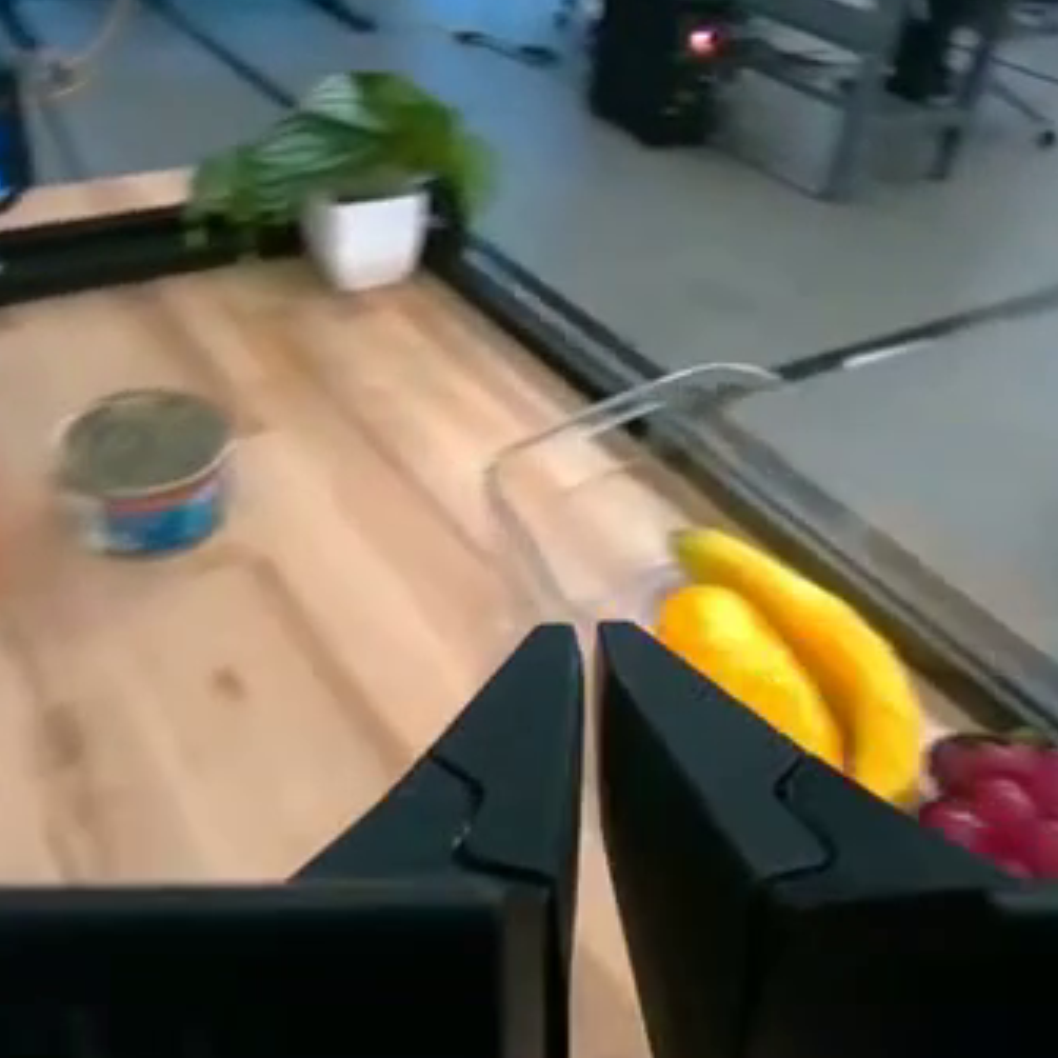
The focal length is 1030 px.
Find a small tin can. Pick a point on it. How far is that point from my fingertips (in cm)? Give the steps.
Where the fingertips would meet: at (610, 676), depth ~ 10.9 cm
Small tin can: at (146, 446), depth ~ 49.0 cm
Ahead = object depth - fingertip depth = 49.0 - 10.9 = 38.1 cm
Right of the fingertips ~ -18.4 cm
Down from the fingertips ~ -4.4 cm
Distance = sqrt(ahead**2 + right**2 + down**2) = sqrt(38.1**2 + (-18.4)**2 + (-4.4)**2) = 42.5 cm
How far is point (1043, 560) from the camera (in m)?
1.96
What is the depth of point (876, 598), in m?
0.50
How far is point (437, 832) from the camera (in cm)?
6.4
